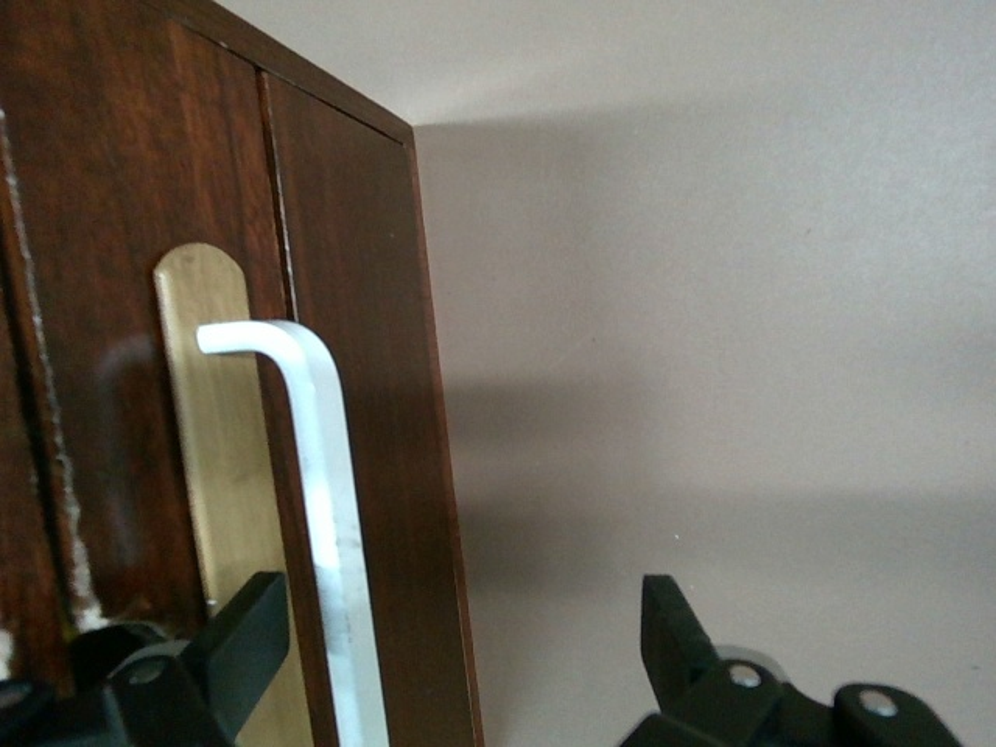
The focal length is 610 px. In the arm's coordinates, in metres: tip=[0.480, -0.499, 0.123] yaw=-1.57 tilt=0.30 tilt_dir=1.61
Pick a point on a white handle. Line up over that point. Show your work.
White handle: pixel (305, 364)
Going straight down, the gripper lands at: (563, 481)
Offset right in the image: about -0.031 m
Offset up in the image: about 0.068 m
Image right, in the arm's axes = (cos(yaw), sin(yaw)) = (cos(-1.57), sin(-1.57)) = (0.001, -1.000)
Image up, in the arm's axes = (-sin(yaw), cos(yaw)) = (1.000, 0.001)
Move = offset right * image right + offset up * image up = -0.031 * (0.001, -1.000) + 0.068 * (1.000, 0.001) = (0.068, 0.031) m
New position = tip + move = (0.480, -0.499) + (0.068, 0.031) = (0.548, -0.468) m
Length of the move = sqrt(0.068^2 + 0.031^2) = 0.075 m
Lined up already (within 0.02 m)? 0.075 >= 0.02, so no
